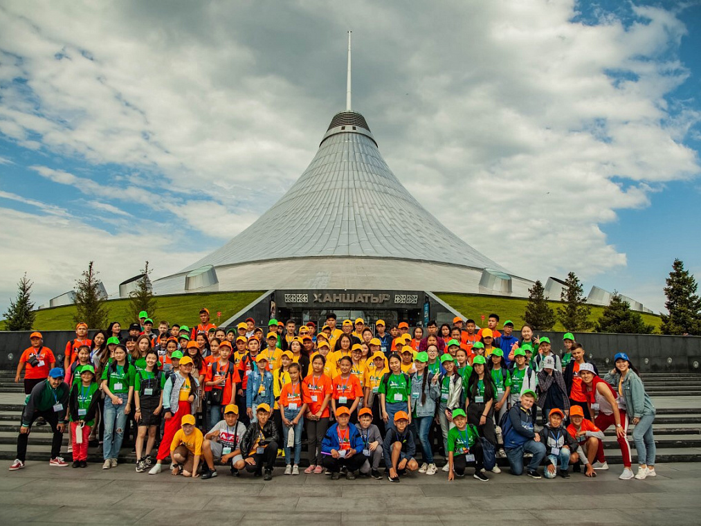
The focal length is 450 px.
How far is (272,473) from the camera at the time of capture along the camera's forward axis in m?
4.90

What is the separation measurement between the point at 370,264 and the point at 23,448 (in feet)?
67.5

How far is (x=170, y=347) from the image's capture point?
19.3ft

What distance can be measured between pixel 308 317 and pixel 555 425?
45.6 ft

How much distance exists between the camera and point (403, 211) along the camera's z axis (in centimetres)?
3265

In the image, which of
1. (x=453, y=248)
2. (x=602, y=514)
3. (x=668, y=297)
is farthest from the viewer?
(x=453, y=248)

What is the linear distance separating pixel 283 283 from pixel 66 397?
1576 centimetres

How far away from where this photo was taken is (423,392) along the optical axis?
5.10 m

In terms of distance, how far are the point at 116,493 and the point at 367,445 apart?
249 cm

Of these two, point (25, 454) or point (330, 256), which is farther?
point (330, 256)

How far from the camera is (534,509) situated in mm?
3880

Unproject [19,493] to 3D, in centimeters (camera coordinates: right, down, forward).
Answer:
(-313, 218, 424)

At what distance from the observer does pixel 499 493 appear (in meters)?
4.33

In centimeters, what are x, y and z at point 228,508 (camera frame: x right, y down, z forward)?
(-106, 213, 389)

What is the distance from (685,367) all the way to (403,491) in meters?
10.2

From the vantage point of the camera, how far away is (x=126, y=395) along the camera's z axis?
5320 mm

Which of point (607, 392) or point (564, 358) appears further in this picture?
point (564, 358)

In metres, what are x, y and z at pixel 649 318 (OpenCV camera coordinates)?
(14.57, 2.68, 21.60)

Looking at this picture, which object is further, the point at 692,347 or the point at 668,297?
the point at 668,297

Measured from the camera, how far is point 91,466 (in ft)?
17.2

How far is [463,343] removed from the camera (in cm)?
668

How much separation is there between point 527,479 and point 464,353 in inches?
57.1

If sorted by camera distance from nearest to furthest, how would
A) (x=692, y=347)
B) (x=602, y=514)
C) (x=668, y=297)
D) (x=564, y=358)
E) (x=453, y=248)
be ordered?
1. (x=602, y=514)
2. (x=564, y=358)
3. (x=692, y=347)
4. (x=668, y=297)
5. (x=453, y=248)
